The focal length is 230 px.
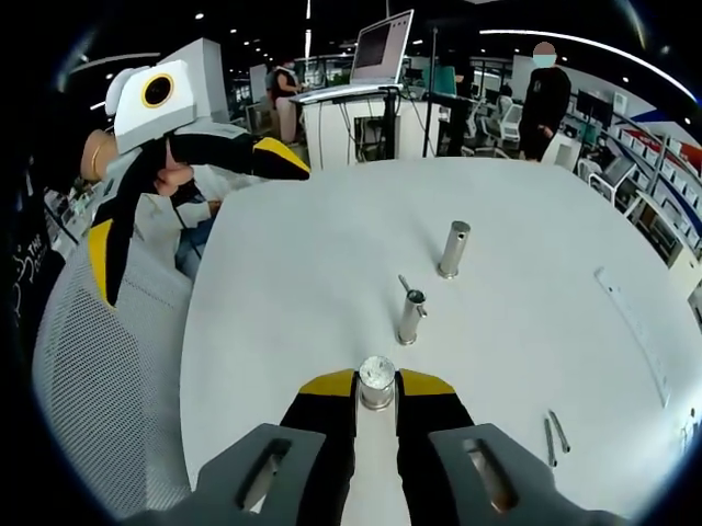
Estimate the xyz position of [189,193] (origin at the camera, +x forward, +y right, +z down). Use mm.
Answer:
(646, -654, -281)

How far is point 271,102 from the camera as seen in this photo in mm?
2555

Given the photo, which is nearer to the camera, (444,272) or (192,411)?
(192,411)

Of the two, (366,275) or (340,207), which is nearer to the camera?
(366,275)

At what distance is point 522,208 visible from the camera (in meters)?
0.36

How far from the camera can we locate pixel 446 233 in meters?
0.30

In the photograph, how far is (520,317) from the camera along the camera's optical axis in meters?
0.20

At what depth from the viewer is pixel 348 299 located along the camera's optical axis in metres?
0.23

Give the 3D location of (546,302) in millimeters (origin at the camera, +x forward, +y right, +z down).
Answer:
(213, 216, 41)

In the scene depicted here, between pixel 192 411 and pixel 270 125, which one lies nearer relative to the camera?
pixel 192 411

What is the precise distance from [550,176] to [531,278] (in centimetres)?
54.7

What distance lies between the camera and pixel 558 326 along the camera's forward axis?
0.19 metres

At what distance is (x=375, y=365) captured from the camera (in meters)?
0.12

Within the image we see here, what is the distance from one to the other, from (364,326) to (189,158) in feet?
0.71

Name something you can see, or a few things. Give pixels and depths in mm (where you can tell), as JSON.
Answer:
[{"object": "table", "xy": [306, 274], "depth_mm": 254}, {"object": "loose cotter pin", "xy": [561, 433]}]

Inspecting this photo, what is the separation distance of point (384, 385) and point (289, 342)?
0.12 meters

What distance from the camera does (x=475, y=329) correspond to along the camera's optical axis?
19.9 cm

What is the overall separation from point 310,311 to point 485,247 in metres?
0.23
